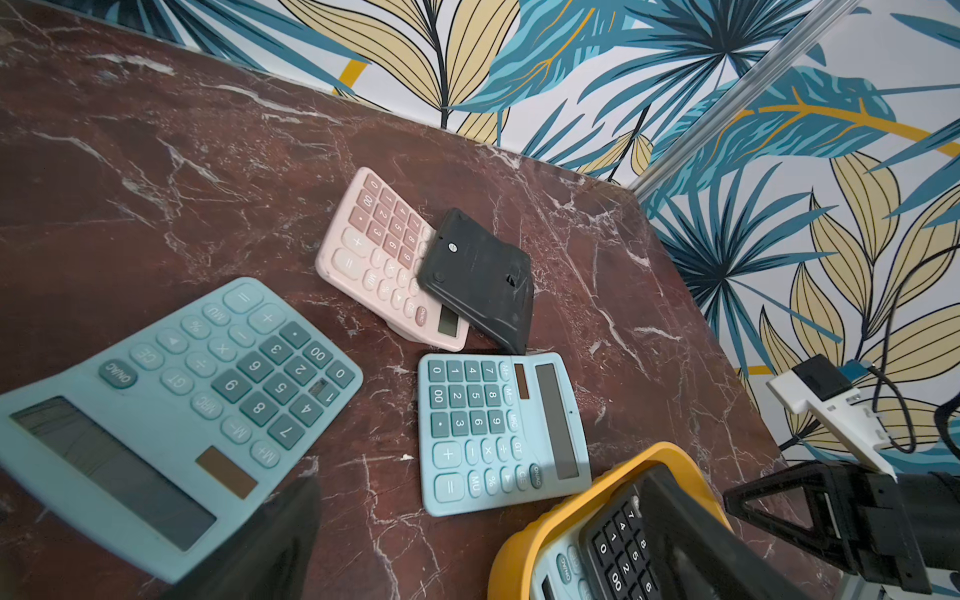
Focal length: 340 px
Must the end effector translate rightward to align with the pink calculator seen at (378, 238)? No
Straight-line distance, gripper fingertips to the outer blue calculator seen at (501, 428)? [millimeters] About 206 millimetres
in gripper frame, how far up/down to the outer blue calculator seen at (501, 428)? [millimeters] Down: 138 millimetres
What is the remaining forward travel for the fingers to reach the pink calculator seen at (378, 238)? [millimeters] About 215 millimetres
